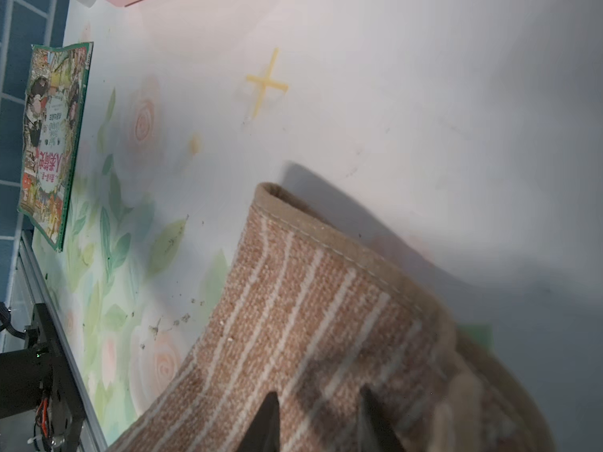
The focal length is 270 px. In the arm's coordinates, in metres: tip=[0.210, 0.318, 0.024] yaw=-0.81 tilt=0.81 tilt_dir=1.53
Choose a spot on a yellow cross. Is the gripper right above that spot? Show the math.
Yellow cross: at (265, 83)
Where the gripper would land: (314, 396)
Gap right in the image: about -0.035 m
Gap up in the image: about 0.129 m
Image right, in the arm's axes = (cos(yaw), sin(yaw)) = (cos(-0.81), sin(-0.81)) = (0.689, -0.724)
Image up, in the arm's axes = (-sin(yaw), cos(yaw)) = (0.724, 0.689)
Move = gap right * image right + gap up * image up = -0.035 * (0.689, -0.724) + 0.129 * (0.724, 0.689) = (0.069, 0.114) m
Goal = tip + move = (0.210, 0.318) + (0.069, 0.114) = (0.279, 0.432) m
Length of the move = sqrt(0.069^2 + 0.114^2) = 0.133 m
Lined up (within 0.02 m)? 0.133 >= 0.02, so no
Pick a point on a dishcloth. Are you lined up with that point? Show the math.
Dishcloth: at (298, 322)
Where the gripper would land: (314, 396)
Gap right in the image: about -0.007 m
Gap up in the image: about 0.023 m
Image right, in the arm's axes = (cos(yaw), sin(yaw)) = (cos(-0.81), sin(-0.81)) = (0.689, -0.724)
Image up, in the arm's axes = (-sin(yaw), cos(yaw)) = (0.724, 0.689)
Move = gap right * image right + gap up * image up = -0.007 * (0.689, -0.724) + 0.023 * (0.724, 0.689) = (0.012, 0.021) m
Goal = tip + move = (0.210, 0.318) + (0.012, 0.021) = (0.222, 0.339) m
Length of the move = sqrt(0.012^2 + 0.021^2) = 0.024 m
Lined up (within 0.02 m)? 0.024 >= 0.02, so no
